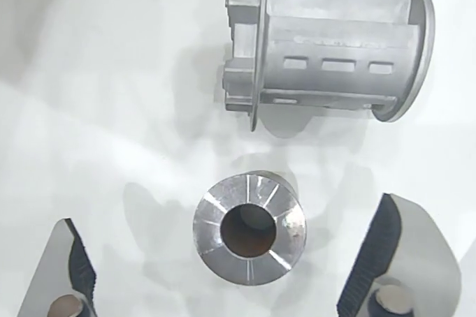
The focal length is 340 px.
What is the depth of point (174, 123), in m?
0.163
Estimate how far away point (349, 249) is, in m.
0.162
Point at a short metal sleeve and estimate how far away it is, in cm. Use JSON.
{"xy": [250, 237], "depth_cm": 12.1}
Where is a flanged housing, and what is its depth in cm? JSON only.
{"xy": [332, 54], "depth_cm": 10.3}
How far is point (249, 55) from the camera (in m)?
0.108
